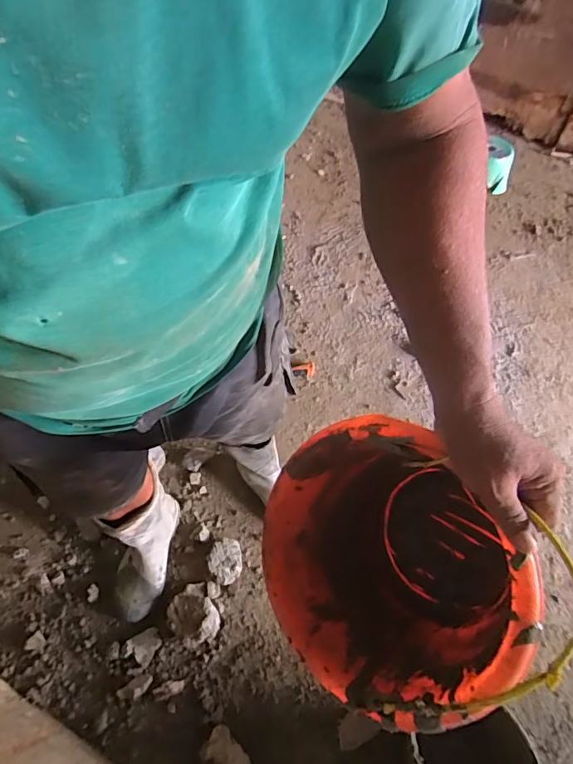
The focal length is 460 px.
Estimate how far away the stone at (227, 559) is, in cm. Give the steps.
Endpoints: (225, 537), (224, 586)
Real size: about 11.8 cm
Size in the image = sqrt((225 - 224)^2 + (586 - 537)^2) = 49 px
Distance = focal length * real size / size in the image = 460 * 11.8 / 49 = 110.8 cm
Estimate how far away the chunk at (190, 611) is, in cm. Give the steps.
Endpoints: (186, 586), (213, 639)
Real size: about 13.2 cm
Size in the image = sqrt((213 - 186)^2 + (639 - 586)^2) = 59 px
Distance = focal length * real size / size in the image = 460 * 13.2 / 59 = 102.9 cm
